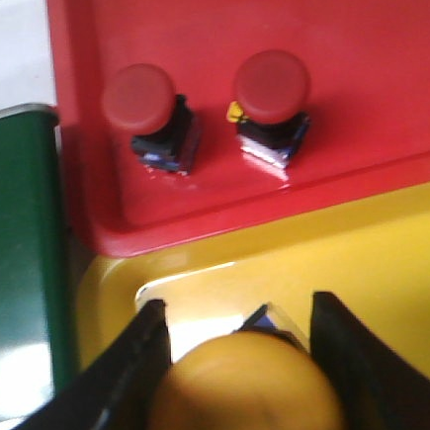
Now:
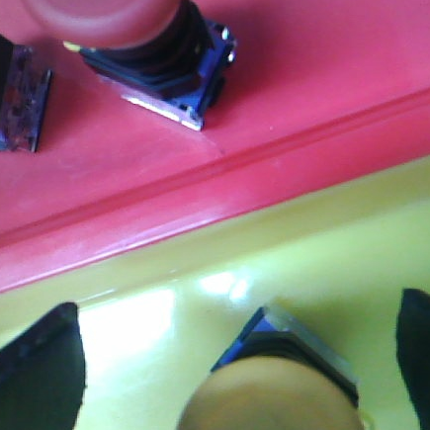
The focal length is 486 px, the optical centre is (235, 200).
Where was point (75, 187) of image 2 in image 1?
[209, 196]
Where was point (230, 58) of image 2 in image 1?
[307, 131]
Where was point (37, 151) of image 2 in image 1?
[189, 174]
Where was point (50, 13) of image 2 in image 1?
[245, 108]
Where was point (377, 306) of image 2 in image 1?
[381, 275]
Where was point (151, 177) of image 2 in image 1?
[255, 193]
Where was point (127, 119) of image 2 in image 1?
[241, 159]
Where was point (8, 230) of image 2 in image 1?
[169, 217]
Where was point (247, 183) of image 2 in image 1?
[316, 195]
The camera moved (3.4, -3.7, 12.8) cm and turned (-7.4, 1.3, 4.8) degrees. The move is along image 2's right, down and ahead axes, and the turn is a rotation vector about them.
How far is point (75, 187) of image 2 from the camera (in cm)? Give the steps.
In image 1: (209, 196)
Lens distortion: small
With the camera's turn undone = (209, 196) rotated by (7.4, -1.3, -4.8) degrees = (195, 136)
Parallax in x = 195 - 75 = 120 px
Pixels from centre = 195 - 235 = -40 px
Depth = (focal length · move right - pixels from centre · move ahead) / parallax = (486 · 3.4 - (-40) · 12.8) / 120 = (1652.4 - (-512)) / 120 = 2164.4 / 120 = 18.0 cm
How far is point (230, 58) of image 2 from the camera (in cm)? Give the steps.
In image 1: (307, 131)
Lens distortion: small
With the camera's turn undone = (307, 131) rotated by (7.4, -1.3, -4.8) degrees = (289, 60)
Parallax in x = 289 - 230 = 59 px
Pixels from centre = 289 - 235 = 54 px
Depth = (focal length · move right - pixels from centre · move ahead) / parallax = (486 · 3.4 - 54 · 12.8) / 59 = (1652.4 - 691.2) / 59 = 961.2 / 59 = 16.3 cm
